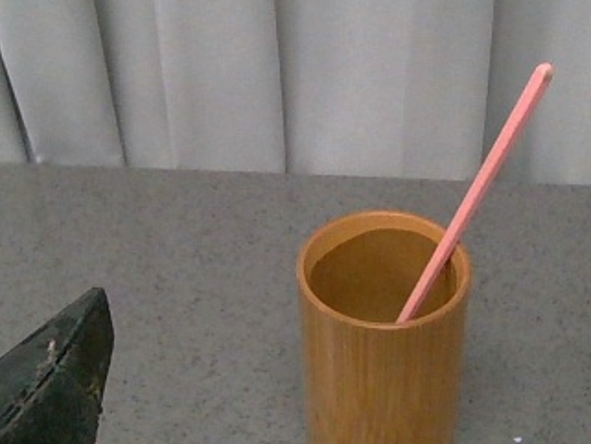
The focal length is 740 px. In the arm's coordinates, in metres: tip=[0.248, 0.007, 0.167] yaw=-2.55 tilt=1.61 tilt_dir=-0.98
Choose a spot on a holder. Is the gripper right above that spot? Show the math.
Holder: at (383, 360)
Where the gripper would land: below the image
Error right in the image ≈ 0.006 m
Error up in the image ≈ 0.162 m
Image right, in the arm's axes = (cos(yaw), sin(yaw)) = (cos(-2.55), sin(-2.55)) = (-0.830, -0.558)
Image up, in the arm's axes = (-sin(yaw), cos(yaw)) = (0.558, -0.830)
Move = error right × image right + error up × image up = 0.006 × (-0.830, -0.558) + 0.162 × (0.558, -0.830) = (0.085, -0.138) m
Goal = tip + move = (0.248, 0.007) + (0.085, -0.138) = (0.333, -0.131) m
Length of the move = √(0.085² + (-0.138)²) = 0.162 m
Lined up (within 0.02 m)? 0.162 ≥ 0.02, so no
